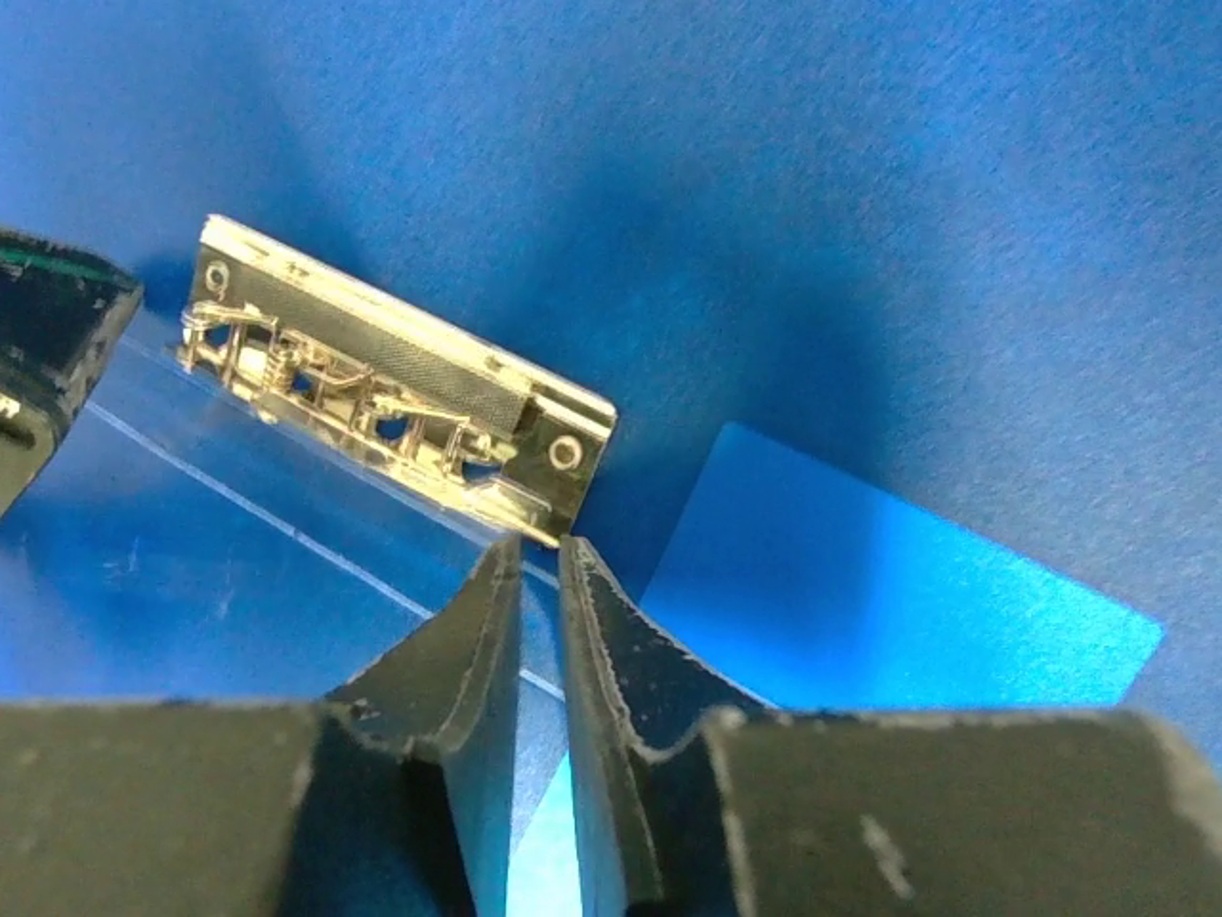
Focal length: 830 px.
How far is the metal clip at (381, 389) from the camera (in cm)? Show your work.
Actual span ≈ 3.1 cm
Endpoints: (349, 456), (419, 312)
Span in pixels = √((419 − 349)² + (456 − 312)²) = 160 px
Distance = focal length × actual span / span in pixels = 830 × 3.1 / 160 = 16.1 cm
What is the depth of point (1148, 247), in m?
0.12
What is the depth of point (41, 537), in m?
0.20
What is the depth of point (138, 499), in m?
0.19
